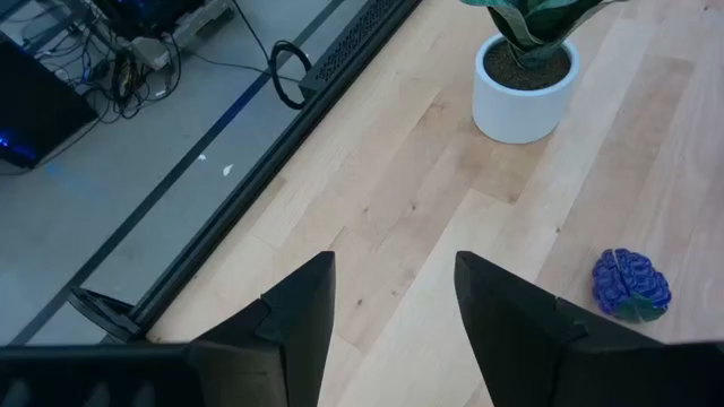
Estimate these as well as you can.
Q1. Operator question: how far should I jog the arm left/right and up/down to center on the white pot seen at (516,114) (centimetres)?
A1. right 13.7 centimeters, then up 1.9 centimeters

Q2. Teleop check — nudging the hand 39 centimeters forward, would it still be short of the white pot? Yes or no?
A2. no

